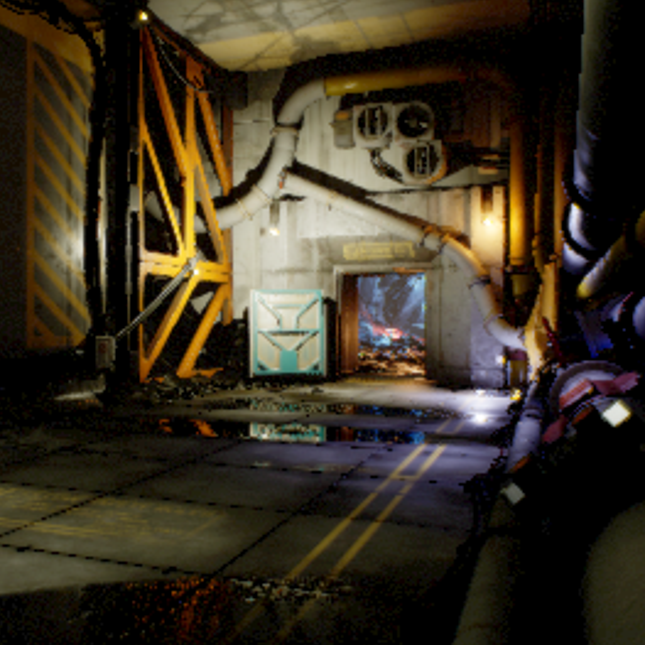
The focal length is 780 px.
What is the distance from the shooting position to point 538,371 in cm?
1377

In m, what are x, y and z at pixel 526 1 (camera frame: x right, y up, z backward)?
(3.55, 5.86, -15.13)

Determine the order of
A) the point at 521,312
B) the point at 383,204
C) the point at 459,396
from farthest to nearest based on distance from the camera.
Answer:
the point at 383,204, the point at 521,312, the point at 459,396

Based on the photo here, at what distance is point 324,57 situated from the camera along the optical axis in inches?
692

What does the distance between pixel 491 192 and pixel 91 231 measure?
27.7 ft

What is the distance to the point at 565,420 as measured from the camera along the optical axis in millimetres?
6601

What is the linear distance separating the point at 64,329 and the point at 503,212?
9244 millimetres

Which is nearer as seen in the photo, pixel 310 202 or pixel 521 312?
pixel 521 312

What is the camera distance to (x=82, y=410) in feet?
36.6

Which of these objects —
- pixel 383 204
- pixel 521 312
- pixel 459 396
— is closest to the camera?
pixel 459 396

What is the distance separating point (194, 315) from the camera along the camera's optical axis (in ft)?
60.9

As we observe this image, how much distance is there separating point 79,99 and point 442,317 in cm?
891

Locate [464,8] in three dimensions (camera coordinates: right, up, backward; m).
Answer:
(2.51, 5.86, -15.28)

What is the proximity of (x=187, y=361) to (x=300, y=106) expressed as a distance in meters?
6.15

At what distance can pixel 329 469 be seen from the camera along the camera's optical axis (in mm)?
7207

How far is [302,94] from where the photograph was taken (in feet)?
56.7

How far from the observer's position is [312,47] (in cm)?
1690

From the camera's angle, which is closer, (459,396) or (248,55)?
(459,396)

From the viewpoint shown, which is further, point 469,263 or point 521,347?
point 469,263

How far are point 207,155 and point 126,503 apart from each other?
46.3 ft

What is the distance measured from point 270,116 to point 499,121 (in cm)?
494

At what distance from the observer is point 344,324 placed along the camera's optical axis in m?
18.8

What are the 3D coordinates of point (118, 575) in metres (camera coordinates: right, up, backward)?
(-1.09, -1.33, -4.02)
